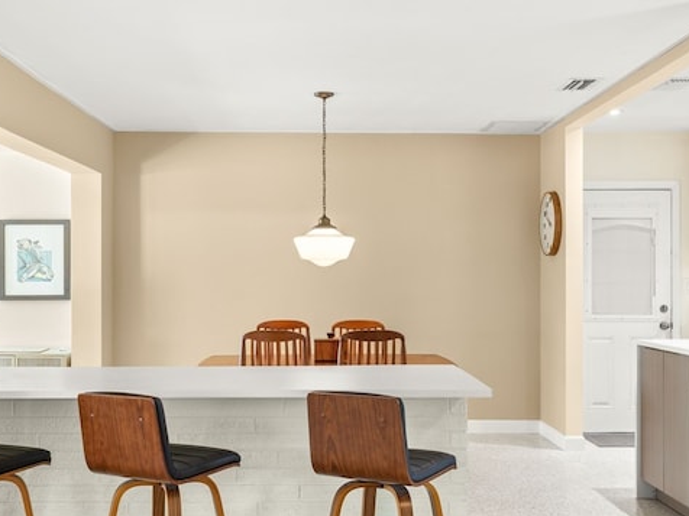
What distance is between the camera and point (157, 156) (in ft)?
20.9

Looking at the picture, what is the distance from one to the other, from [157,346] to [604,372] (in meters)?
3.78

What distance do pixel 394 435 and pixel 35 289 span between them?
16.1ft

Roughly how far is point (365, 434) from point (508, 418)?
4346 mm

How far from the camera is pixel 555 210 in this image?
609 centimetres

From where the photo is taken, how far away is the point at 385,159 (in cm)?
652

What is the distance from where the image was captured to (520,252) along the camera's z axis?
6.58 m

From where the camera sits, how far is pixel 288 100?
5302 millimetres

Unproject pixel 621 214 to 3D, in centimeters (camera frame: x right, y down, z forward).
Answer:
(235, -37, 679)

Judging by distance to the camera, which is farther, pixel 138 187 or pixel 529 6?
pixel 138 187

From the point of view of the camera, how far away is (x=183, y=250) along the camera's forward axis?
251 inches

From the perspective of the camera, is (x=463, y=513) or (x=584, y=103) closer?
(x=463, y=513)

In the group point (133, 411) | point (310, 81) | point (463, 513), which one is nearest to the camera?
point (133, 411)

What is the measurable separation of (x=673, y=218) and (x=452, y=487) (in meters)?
4.46

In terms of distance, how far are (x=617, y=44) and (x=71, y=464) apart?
337cm

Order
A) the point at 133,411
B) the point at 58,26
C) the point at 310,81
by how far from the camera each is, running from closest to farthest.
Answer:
the point at 133,411 < the point at 58,26 < the point at 310,81

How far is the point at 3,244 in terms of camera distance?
255 inches

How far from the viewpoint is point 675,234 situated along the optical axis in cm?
671

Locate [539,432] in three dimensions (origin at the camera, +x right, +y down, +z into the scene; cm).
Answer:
(161, 145, 653)

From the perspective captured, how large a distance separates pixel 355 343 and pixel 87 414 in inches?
86.7

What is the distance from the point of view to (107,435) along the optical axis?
8.38 ft

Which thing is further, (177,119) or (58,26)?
(177,119)

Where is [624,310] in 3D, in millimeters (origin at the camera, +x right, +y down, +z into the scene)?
(2373, 445, 6756)
